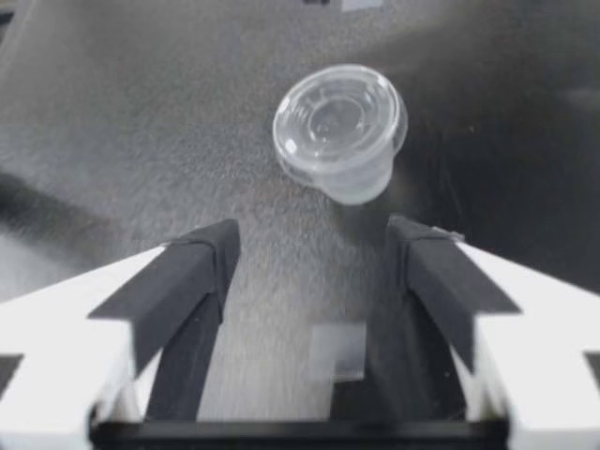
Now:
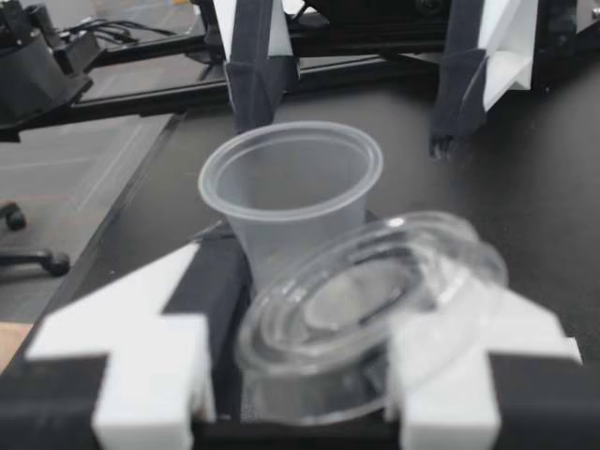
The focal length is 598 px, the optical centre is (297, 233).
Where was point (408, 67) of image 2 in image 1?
out of view
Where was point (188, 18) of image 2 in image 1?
out of view
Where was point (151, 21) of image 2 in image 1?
out of view
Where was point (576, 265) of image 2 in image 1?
out of view
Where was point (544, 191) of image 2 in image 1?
out of view
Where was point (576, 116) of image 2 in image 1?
out of view
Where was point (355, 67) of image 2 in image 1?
out of view
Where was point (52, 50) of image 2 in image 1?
out of view
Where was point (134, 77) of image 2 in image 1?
out of view
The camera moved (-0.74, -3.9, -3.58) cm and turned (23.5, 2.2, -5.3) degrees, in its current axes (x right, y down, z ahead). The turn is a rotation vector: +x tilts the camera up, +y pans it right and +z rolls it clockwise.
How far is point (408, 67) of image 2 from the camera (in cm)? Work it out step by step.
Match in image 1: out of view, so can't triangulate
Depth by eye ≈ 57.4 cm
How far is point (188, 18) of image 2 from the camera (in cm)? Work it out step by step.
Match in image 1: out of view, so can't triangulate
Depth by eye ≈ 321.7 cm
